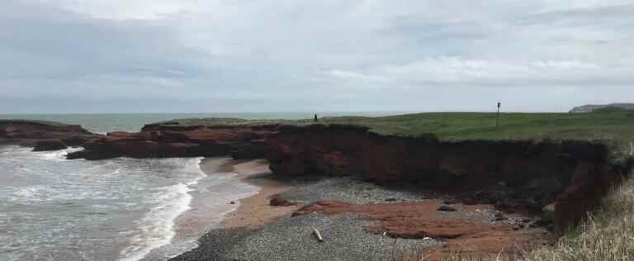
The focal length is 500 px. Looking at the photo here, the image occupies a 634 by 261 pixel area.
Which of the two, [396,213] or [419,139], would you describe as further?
[419,139]

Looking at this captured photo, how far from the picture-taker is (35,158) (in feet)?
155

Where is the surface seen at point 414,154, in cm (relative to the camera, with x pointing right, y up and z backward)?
(466, -116, -2394)

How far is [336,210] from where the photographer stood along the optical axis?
17.9m

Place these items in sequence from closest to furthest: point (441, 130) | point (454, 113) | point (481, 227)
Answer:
point (481, 227) < point (441, 130) < point (454, 113)

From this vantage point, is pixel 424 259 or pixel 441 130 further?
pixel 441 130

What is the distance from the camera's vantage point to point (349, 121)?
38938mm

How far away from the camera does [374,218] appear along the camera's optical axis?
53.4 ft

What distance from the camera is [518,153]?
19.8 metres

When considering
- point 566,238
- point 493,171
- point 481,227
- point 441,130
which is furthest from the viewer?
point 441,130

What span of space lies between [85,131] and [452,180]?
59949 millimetres

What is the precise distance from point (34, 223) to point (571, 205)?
17.9 m

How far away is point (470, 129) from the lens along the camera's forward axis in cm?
2486

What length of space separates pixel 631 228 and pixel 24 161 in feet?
156

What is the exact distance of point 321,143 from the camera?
30438mm

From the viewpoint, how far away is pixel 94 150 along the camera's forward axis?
157ft

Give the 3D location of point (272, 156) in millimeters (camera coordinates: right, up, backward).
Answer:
(-2860, -1653, -31953)

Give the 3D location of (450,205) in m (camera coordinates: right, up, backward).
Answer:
(4.87, -2.73, -18.36)

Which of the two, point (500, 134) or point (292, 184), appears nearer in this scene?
point (500, 134)

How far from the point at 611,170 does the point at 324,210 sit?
900cm

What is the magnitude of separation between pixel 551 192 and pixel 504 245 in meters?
6.94

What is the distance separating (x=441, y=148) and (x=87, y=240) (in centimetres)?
1490

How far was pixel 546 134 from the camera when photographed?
1959cm
